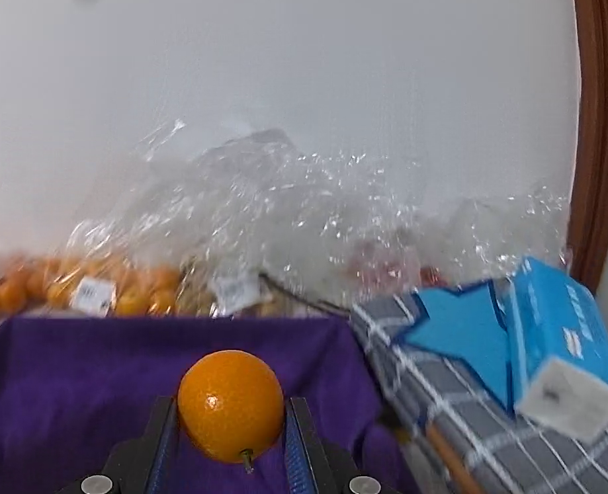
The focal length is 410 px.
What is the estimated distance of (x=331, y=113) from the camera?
454mm

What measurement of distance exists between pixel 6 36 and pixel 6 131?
0.134 metres

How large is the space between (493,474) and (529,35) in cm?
51.3

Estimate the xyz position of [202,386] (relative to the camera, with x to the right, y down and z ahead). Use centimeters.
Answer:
(-2.7, 3.8, 10.3)

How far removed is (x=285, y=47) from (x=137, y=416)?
1.315ft

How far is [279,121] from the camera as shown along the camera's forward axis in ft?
1.486

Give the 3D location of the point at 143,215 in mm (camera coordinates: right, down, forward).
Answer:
(-181, -40, 441)

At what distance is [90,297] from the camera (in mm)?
387

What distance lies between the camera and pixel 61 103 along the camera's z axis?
412mm

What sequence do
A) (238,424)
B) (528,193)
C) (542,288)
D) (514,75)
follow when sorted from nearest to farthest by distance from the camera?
(238,424)
(542,288)
(514,75)
(528,193)

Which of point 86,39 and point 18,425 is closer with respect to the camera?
point 18,425

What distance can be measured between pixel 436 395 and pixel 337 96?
340 mm

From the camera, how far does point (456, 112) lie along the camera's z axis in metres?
0.462

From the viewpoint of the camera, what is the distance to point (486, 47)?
43.5 cm

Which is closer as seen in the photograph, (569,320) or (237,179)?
(569,320)

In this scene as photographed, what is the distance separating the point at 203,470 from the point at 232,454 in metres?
0.158

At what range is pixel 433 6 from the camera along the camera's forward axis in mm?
414

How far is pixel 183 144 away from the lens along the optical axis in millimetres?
447

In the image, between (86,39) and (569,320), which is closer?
(569,320)

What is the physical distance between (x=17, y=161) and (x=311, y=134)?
0.375 meters

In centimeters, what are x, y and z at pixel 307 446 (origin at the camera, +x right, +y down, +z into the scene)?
(0.2, 4.7, 8.8)

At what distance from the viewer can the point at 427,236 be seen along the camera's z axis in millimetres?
457

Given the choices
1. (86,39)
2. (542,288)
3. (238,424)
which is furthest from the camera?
(86,39)
